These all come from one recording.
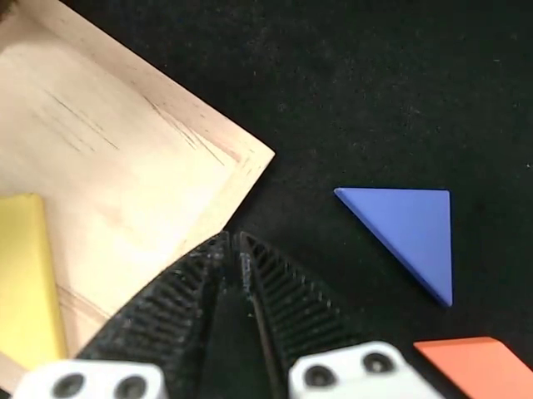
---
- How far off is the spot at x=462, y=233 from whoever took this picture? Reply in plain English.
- I'd estimate 16.6cm.
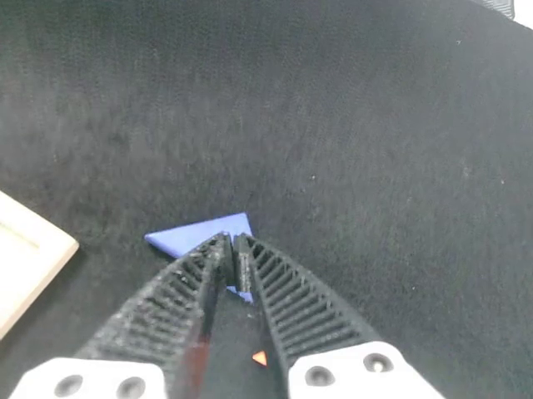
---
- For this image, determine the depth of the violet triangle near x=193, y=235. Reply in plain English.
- Approximately 17.4cm.
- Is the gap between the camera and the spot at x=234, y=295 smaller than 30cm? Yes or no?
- yes
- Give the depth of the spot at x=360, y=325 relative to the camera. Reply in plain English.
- The depth is 9.1cm.
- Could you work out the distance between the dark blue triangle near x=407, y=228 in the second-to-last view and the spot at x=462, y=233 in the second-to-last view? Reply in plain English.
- Straight line: 3.1cm.
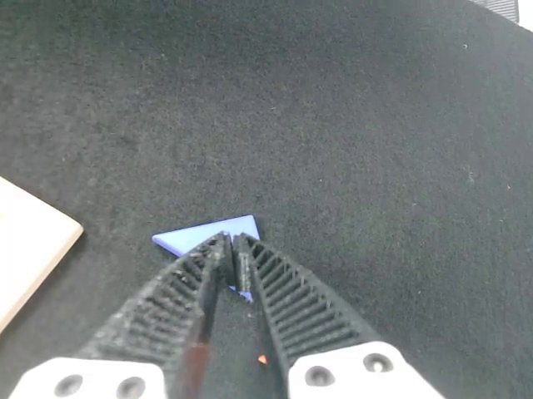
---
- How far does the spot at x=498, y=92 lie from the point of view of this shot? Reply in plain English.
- Somewhere near 26.8cm.
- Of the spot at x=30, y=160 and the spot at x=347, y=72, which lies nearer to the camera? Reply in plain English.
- It's the spot at x=30, y=160.
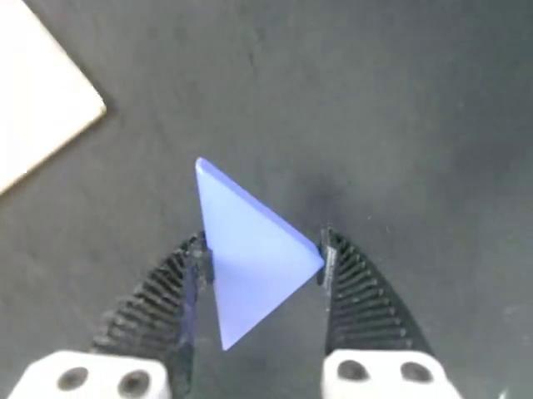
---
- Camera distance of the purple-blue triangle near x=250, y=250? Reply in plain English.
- 12.0cm, roughly.
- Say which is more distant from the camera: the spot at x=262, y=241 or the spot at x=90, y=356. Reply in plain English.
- It would be the spot at x=262, y=241.
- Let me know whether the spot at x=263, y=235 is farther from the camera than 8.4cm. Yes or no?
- yes
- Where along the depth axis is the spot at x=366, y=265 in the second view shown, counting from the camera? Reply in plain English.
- I'd say 19.6cm.
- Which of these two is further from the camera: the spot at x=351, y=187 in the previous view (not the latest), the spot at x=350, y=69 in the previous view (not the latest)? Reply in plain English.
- The spot at x=350, y=69 in the previous view (not the latest) is the more distant one.
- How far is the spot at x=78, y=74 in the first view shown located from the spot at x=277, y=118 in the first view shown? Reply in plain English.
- That's roughly 8.0cm.
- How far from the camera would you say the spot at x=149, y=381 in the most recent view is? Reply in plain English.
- It's roughly 7.4cm from the lens.
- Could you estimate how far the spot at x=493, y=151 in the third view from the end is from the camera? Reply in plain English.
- Depth: 24.5cm.
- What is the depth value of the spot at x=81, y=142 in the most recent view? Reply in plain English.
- 16.0cm or so.
